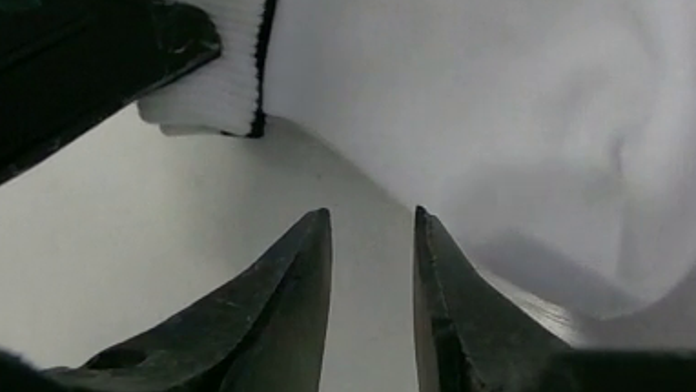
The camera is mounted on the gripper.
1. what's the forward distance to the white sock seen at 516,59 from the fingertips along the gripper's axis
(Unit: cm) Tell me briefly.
Estimated 4.1 cm.
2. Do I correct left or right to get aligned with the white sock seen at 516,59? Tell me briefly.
Right!
